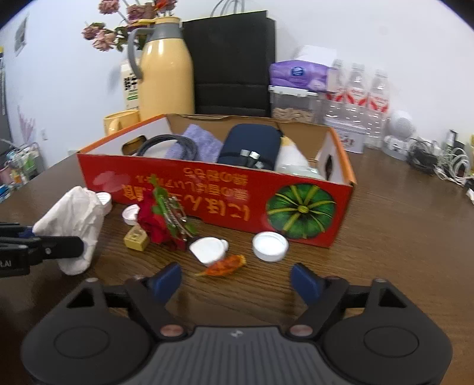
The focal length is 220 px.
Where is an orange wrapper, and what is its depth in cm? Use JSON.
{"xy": [222, 266], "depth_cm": 17.0}
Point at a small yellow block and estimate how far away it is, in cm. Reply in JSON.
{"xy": [136, 238], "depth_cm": 19.1}
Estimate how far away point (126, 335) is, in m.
0.049
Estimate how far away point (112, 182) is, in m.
0.236
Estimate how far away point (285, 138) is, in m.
0.299
